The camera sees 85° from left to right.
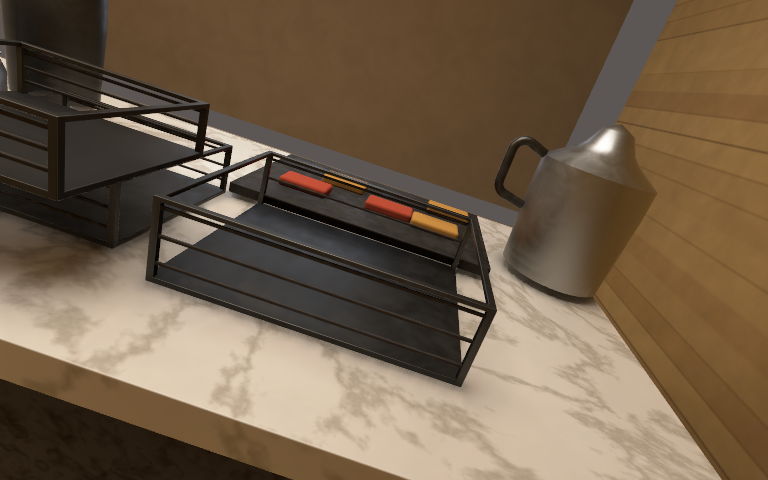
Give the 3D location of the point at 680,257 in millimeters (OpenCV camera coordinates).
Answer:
(1480, 87, 2098)

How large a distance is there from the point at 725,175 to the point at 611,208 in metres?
1.527

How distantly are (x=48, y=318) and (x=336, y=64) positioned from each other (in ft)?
18.621

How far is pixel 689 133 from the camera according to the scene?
2.357m

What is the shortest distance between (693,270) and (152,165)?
2.268m

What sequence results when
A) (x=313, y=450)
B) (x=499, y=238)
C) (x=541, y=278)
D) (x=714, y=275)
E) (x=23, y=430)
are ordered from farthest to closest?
(x=714, y=275)
(x=499, y=238)
(x=541, y=278)
(x=23, y=430)
(x=313, y=450)

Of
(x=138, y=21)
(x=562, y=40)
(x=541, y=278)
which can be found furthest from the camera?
(x=138, y=21)

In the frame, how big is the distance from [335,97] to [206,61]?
187.3cm

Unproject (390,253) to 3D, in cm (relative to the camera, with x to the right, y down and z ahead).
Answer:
(1.5, 3.1, 97.1)

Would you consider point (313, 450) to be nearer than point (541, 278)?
Yes

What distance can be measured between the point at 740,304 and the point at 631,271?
0.802 meters

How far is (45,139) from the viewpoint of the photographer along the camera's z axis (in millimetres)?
616

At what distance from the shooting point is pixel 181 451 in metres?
0.575

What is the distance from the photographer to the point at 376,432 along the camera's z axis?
0.502m

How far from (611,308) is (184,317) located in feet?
8.476

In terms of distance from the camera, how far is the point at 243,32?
564.2cm

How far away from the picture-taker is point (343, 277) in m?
0.801

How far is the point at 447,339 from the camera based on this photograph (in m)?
0.713

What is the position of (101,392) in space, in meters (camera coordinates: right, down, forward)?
(-0.318, 0.171, 0.473)

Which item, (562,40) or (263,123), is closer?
(562,40)

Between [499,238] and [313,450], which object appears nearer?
[313,450]

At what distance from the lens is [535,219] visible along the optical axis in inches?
41.02

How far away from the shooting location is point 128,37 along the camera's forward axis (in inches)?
230.81
